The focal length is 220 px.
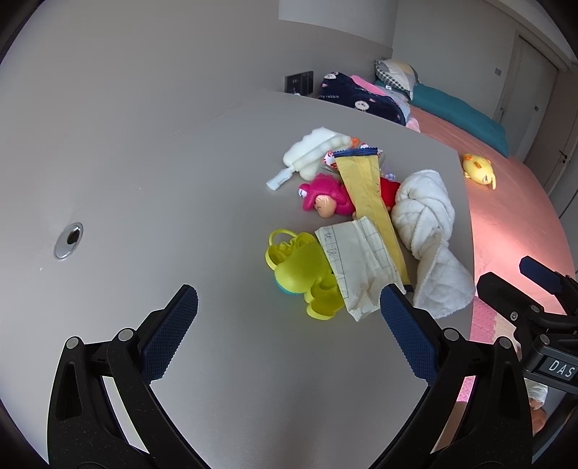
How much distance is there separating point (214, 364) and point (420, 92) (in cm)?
210.4

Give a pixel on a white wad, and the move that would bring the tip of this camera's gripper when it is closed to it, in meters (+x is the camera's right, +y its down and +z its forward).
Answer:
(311,152), offset (0.024, -0.120, 0.102)

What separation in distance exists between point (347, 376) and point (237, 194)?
0.210 metres

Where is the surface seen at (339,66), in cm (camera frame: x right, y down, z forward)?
(22.3, -73.6, 78.3)

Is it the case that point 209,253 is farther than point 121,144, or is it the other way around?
point 121,144

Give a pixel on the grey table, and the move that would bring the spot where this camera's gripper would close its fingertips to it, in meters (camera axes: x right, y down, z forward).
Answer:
[181,162], offset (-0.157, -0.133, 0.155)

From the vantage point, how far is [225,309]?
16.2cm

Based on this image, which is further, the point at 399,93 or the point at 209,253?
the point at 399,93

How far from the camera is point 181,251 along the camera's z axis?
192 millimetres

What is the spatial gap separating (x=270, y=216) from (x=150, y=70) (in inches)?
11.77

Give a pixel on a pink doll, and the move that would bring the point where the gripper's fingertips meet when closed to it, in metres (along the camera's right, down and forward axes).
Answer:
(325, 198), offset (0.033, -0.064, 0.072)

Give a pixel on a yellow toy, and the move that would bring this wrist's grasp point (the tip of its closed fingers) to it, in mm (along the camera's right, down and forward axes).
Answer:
(300, 267), offset (8, -9, 22)

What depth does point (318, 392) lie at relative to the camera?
12.4 cm

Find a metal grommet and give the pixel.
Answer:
[69, 240]

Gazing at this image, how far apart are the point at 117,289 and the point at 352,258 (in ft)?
0.694

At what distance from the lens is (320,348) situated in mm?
146

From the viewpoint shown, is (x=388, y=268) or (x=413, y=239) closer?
(x=388, y=268)

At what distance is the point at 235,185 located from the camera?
25.4 cm

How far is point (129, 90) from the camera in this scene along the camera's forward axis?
21.2 centimetres

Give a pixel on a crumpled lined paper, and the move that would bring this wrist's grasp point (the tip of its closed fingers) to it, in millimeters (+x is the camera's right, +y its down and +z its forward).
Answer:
(358, 263), offset (49, -11, 23)

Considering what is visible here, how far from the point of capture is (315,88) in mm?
675

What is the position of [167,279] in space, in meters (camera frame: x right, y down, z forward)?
(-0.109, 0.043, 0.173)

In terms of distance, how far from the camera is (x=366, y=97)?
1.905 ft
